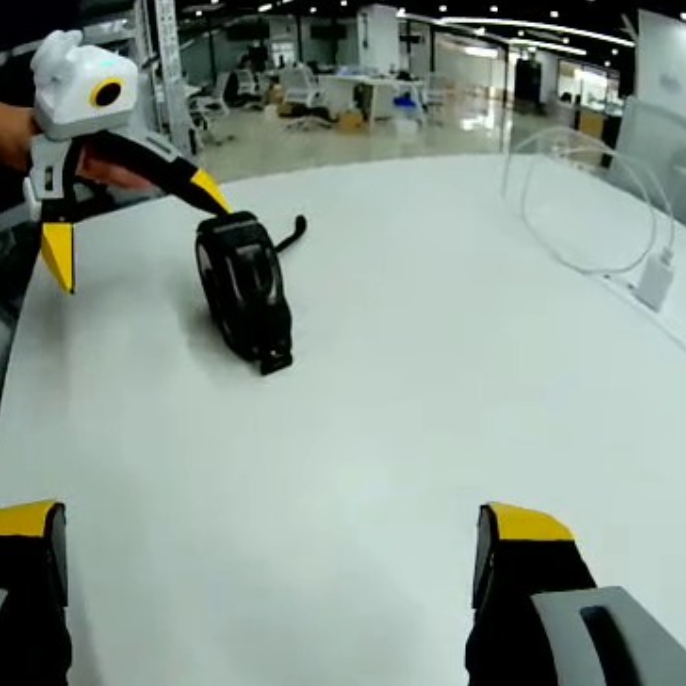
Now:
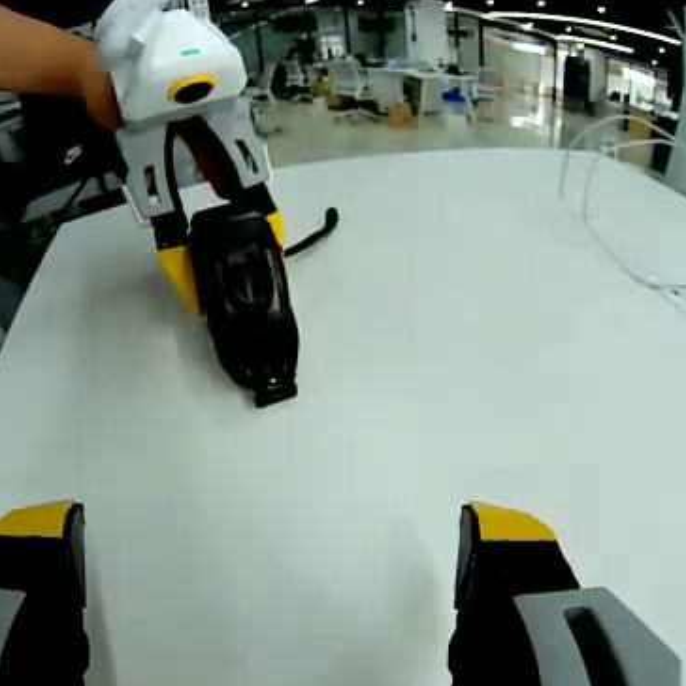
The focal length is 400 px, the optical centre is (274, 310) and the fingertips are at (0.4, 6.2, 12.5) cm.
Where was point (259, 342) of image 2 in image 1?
[259, 323]
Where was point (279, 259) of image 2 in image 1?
[275, 257]
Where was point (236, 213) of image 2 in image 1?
[236, 221]
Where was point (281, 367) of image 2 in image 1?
[279, 341]
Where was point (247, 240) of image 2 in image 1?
[251, 241]
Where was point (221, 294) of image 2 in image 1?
[231, 284]
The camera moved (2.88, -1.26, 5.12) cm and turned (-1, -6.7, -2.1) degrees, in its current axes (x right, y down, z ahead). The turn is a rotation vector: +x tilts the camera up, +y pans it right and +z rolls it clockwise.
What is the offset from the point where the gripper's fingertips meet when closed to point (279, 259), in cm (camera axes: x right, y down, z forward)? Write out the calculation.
Match in image 1: (275, 257)
Lens distortion: small
Corrected for the turn = (275, 257) rotated by (1, 6.7, 2.1) degrees = (324, 250)
Parallax in x = 324 - 279 = 45 px
Pixels from centre = 324 - 274 = 50 px
Depth = (focal length · move right - pixels from centre · move ahead) / parallax = (400 · 2.88 - 50 · 5.12) / 45 = (1152 - 256) / 45 = 896 / 45 = 19.9 cm
Right of the camera = (x - centre x) · depth / focal length = (279 - 274) · 19.9 / 400 = 0.2 cm
Down from the camera = (y - centre y) · depth / focal length = (259 - 310) · 19.9 / 400 = -2.5 cm
From the fingertips = (right, down, depth) - fingertips = (0.2, -2.5, 19.9) - (0.4, 6.2, 12.5) = (-0.2, -8.7, 7.4) cm
Between the fingers? no
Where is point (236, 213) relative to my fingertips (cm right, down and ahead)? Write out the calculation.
Match in image 1: (236, 221)
Lens distortion: small
Corrected for the turn = (236, 221) rotated by (1, 6.7, 2.1) degrees = (286, 214)
Parallax in x = 286 - 236 = 50 px
Pixels from centre = 286 - 274 = 12 px
Depth = (focal length · move right - pixels from centre · move ahead) / parallax = (400 · 2.88 - 12 · 5.12) / 50 = (1152 - 61.44) / 50 = 1090.56 / 50 = 21.8 cm
Right of the camera = (x - centre x) · depth / focal length = (236 - 274) · 21.8 / 400 = -2.1 cm
Down from the camera = (y - centre y) · depth / focal length = (213 - 310) · 21.8 / 400 = -5.3 cm
From the fingertips = (right, down, depth) - fingertips = (-2.1, -5.3, 21.8) - (0.4, 6.2, 12.5) = (-2.5, -11.5, 9.3) cm
Between the fingers? no
